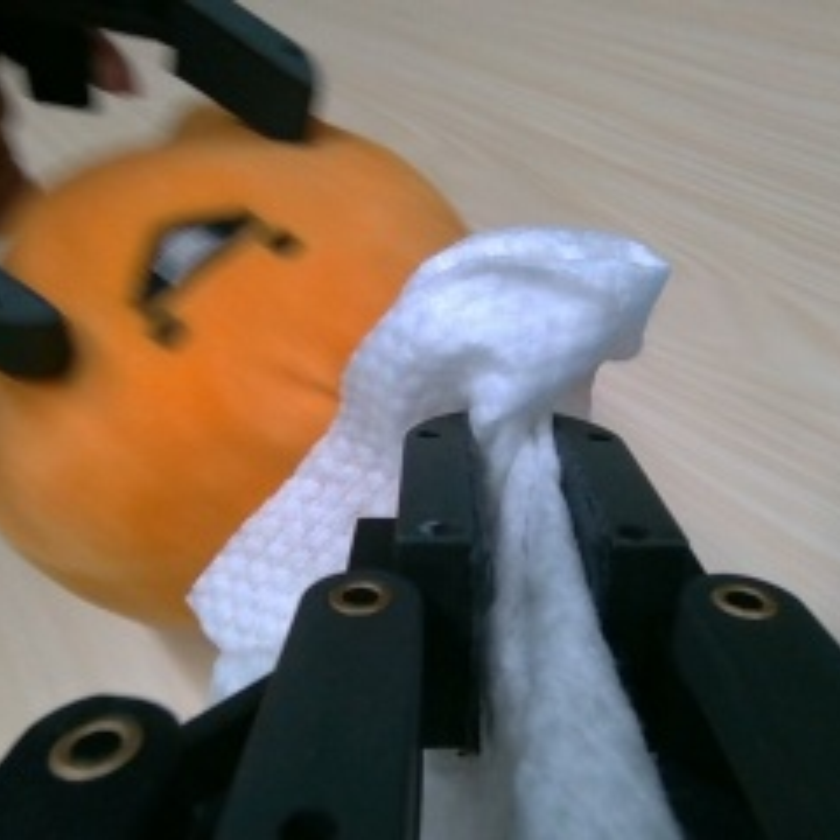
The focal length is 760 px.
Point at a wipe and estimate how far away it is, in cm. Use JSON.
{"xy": [530, 316], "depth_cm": 10.3}
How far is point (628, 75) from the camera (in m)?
0.344
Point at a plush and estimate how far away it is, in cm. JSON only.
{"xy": [215, 404], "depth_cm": 12.3}
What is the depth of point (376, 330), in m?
0.113
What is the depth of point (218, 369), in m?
0.124
